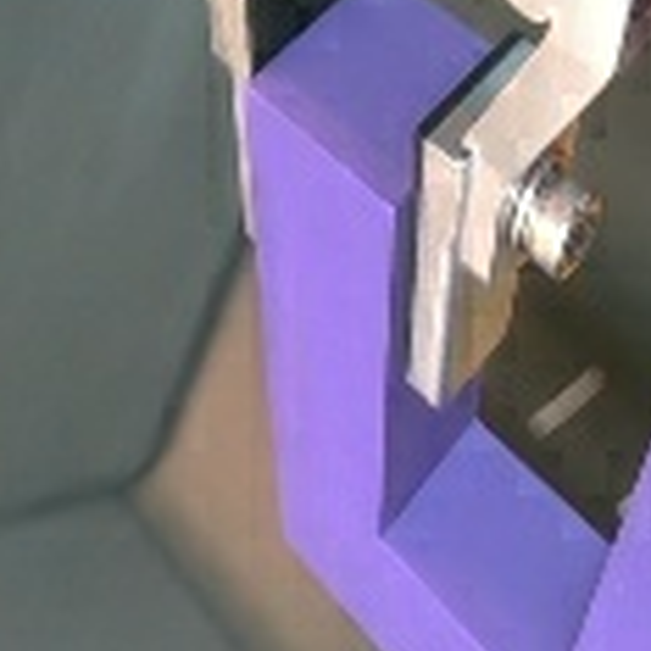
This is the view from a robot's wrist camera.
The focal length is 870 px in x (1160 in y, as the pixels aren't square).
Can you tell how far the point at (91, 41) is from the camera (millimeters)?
It's 463 millimeters away.

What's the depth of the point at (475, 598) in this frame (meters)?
Roughly 0.16 meters from the viewpoint.

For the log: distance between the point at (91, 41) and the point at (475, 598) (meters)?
They're about 0.37 meters apart.

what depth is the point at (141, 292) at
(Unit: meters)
I'd estimate 0.51 meters.

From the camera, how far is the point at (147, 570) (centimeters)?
I'd estimate 53 centimeters.

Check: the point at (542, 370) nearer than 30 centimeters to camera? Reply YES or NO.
NO

